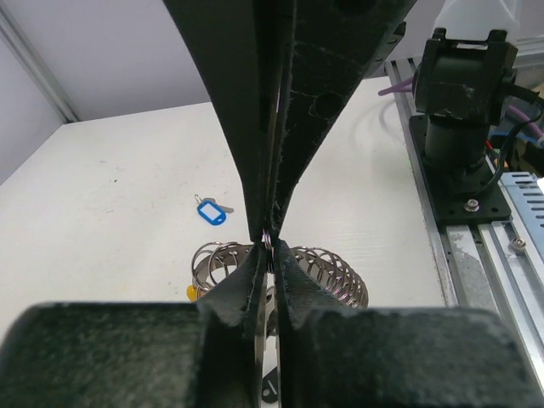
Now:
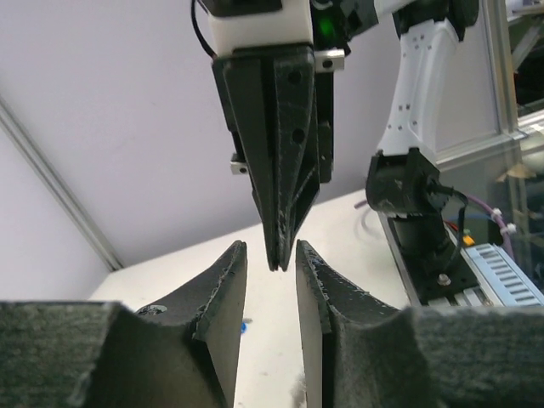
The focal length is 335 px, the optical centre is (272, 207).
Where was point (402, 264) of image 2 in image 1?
[420, 177]
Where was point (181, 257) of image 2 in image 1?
[151, 121]
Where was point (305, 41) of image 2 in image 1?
out of view
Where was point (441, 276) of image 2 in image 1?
[471, 202]
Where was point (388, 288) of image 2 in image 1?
[401, 202]
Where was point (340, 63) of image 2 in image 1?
moved
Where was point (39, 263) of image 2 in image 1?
out of view
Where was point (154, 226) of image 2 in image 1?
[119, 76]
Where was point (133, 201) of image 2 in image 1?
[91, 37]
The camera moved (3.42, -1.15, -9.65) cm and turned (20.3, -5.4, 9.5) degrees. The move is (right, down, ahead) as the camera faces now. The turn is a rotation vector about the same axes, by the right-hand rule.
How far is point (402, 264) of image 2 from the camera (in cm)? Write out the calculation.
In image 1: (420, 177)
Lens distortion: small
Without the rotation = (420, 177) rotated by (-20.3, 5.4, -9.5) degrees = (466, 270)
Disparity in x = 466 - 402 = 64 px
Pixels from centre = 466 - 272 = 194 px
Depth = (focal length · move right - pixels from centre · move ahead) / disparity = (335 · 3.42 - 194 · (-9.65)) / 64 = (1145.7 - (-1872.1)) / 64 = 3017.8 / 64 = 47.2 cm
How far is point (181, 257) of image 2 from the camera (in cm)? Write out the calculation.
In image 1: (151, 121)
Lens distortion: small
Without the rotation = (151, 121) rotated by (-20.3, 5.4, -9.5) degrees = (185, 259)
Disparity in x = 185 - 181 = 4 px, too small to triangulate
Estimated depth ≈ 78.5 cm
